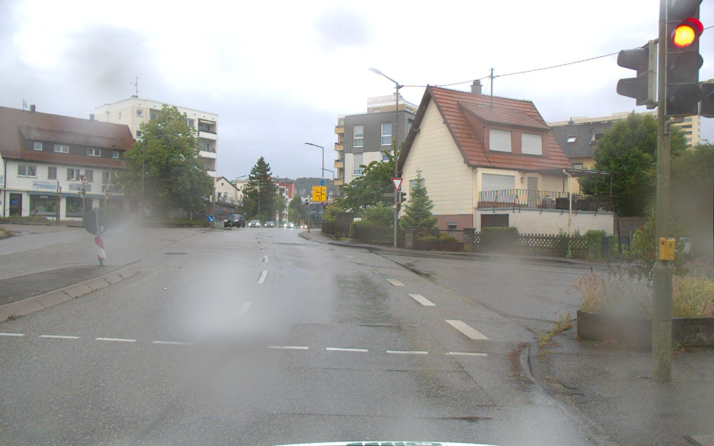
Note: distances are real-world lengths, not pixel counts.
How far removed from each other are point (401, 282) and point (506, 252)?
14.2 metres

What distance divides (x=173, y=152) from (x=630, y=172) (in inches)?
2037

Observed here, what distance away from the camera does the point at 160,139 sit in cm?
7227

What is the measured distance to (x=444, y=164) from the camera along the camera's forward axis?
35.1m

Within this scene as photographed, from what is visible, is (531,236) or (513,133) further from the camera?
(513,133)

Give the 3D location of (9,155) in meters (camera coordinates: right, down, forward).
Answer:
(-39.75, -6.85, 67.63)

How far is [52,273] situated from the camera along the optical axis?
41.0 ft

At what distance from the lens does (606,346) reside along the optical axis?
22.9 ft

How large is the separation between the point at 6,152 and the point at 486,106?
56740mm

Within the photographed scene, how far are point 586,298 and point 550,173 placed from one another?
2950 centimetres

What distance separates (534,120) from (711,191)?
1118cm

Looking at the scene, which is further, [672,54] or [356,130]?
[356,130]

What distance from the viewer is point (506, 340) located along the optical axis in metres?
7.82

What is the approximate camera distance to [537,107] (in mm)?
39595

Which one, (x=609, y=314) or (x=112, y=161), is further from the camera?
(x=112, y=161)

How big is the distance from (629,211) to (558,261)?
20.0 m

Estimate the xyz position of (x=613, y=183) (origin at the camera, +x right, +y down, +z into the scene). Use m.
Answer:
(16.66, -2.26, 40.01)

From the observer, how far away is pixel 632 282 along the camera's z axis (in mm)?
7500

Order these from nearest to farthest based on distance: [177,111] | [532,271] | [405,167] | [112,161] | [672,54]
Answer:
1. [672,54]
2. [532,271]
3. [405,167]
4. [177,111]
5. [112,161]

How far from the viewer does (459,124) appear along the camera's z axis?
34438 millimetres

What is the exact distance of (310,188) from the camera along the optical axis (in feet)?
205

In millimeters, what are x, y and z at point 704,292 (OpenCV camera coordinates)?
(4270, 870, 7503)

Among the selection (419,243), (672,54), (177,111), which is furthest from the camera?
(177,111)
